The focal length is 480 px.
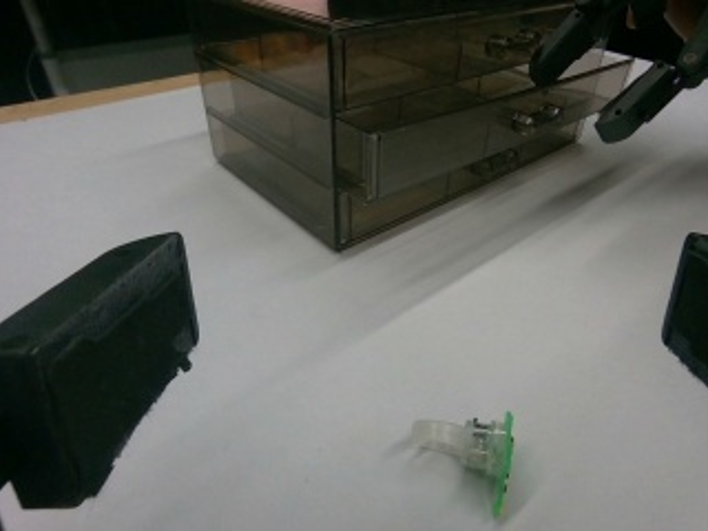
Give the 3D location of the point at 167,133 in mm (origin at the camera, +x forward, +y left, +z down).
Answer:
(361, 135, -96)

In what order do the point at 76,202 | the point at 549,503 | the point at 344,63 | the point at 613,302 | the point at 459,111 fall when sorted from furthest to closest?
the point at 76,202 → the point at 459,111 → the point at 613,302 → the point at 344,63 → the point at 549,503

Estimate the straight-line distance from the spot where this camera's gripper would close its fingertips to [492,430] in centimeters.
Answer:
7.9

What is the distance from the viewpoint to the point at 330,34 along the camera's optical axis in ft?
0.607

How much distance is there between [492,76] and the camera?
0.835 feet

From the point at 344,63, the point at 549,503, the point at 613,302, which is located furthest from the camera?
the point at 613,302

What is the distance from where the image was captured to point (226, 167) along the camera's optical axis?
31.1 cm

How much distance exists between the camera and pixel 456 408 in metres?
0.172

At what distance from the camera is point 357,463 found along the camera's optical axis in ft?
0.512

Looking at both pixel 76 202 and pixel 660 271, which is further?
pixel 76 202

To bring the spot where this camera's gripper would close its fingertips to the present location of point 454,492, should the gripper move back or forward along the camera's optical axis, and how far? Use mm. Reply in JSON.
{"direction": "forward", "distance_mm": 41}

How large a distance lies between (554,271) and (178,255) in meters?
0.198

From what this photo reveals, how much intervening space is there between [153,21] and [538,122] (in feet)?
4.802

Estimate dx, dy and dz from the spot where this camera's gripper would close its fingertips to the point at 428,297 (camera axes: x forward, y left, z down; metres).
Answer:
(0.113, -0.020, 0.019)

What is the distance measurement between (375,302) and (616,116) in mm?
147

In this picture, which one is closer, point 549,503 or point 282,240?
point 549,503

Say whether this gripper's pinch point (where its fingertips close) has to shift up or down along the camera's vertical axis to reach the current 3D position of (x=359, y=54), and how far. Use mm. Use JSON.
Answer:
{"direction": "up", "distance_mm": 81}

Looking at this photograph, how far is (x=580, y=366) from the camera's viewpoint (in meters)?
0.186

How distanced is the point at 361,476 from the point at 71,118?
36.4 centimetres

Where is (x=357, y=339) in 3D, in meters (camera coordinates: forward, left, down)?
(0.199, -0.002, 0.031)

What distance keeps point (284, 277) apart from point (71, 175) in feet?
0.568

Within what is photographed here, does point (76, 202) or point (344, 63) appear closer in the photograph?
point (344, 63)

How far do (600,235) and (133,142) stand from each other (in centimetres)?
31.3

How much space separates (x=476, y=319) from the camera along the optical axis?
0.682 feet

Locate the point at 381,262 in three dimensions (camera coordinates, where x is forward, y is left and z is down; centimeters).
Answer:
(24.1, -1.4, -0.2)

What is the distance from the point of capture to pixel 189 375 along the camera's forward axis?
0.186m

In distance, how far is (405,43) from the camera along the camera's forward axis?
208 millimetres
